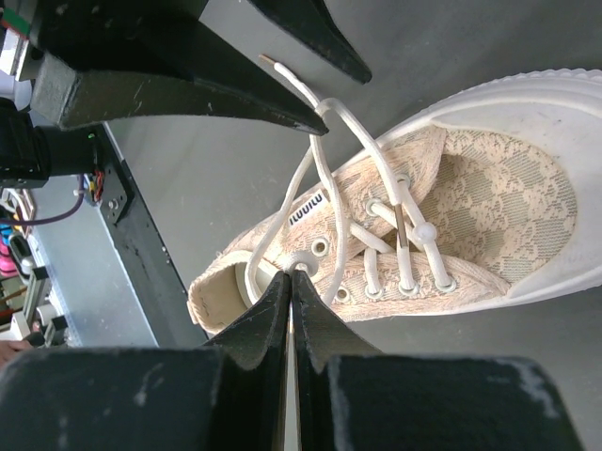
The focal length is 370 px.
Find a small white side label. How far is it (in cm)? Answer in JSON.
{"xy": [316, 202], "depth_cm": 18.4}
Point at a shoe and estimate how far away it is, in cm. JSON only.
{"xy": [494, 169], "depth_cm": 14.3}
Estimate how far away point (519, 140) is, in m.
0.127
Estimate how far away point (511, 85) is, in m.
0.137
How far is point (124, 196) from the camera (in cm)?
45.4
